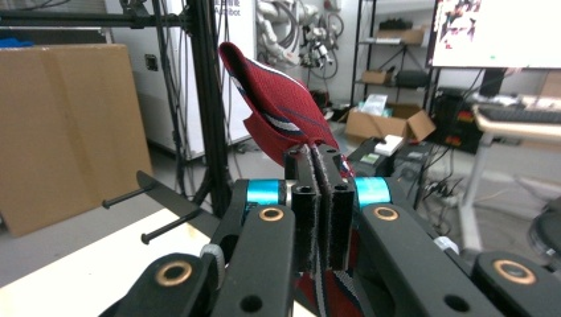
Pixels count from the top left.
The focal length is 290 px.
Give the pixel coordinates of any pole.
[204, 99]
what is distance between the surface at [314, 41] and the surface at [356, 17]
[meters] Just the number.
0.51
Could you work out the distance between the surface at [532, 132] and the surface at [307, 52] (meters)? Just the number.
2.15
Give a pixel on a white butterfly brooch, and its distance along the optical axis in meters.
no white butterfly brooch in this image
